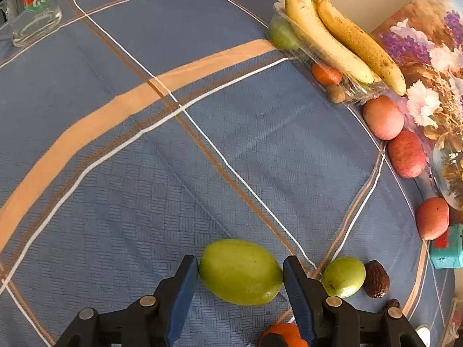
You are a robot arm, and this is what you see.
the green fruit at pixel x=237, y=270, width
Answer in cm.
Approximately 4.7 centimetres.

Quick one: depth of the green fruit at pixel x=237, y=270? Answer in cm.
Approximately 10.7 centimetres.

